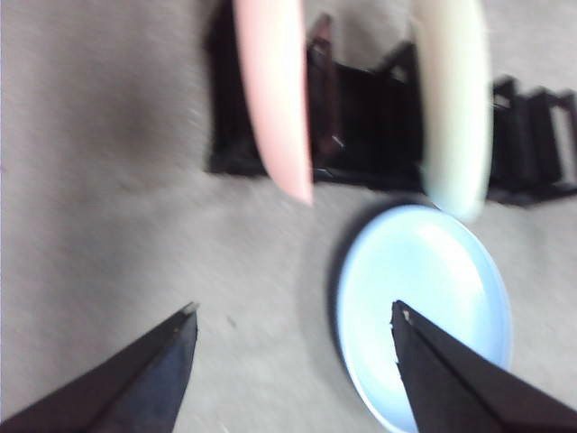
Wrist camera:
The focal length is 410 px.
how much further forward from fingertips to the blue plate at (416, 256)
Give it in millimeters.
Close to 259mm.
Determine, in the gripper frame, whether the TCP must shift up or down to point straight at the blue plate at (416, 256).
It's down in the gripper's frame.
